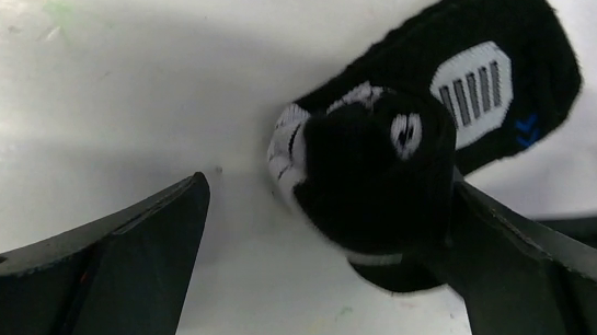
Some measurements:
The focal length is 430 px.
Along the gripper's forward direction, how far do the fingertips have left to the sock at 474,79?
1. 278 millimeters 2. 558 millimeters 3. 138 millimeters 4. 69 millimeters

4

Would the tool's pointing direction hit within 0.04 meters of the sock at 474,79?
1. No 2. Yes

1

